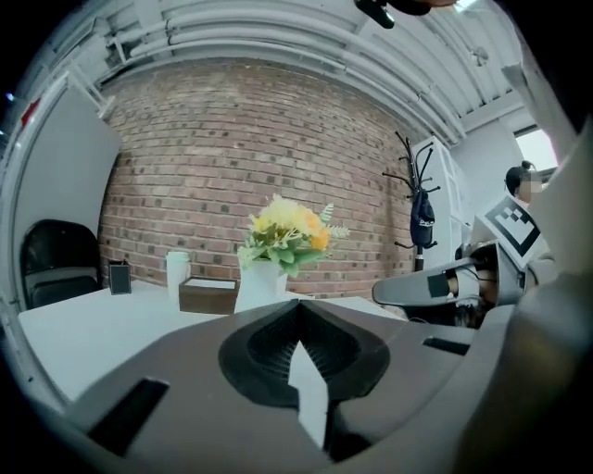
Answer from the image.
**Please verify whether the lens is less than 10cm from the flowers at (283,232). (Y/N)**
N

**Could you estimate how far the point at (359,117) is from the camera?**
I'd say 90.6cm.

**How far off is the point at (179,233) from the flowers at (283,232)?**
Roughly 64.8cm in a straight line.

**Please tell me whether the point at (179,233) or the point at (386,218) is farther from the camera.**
The point at (386,218) is the farther one.

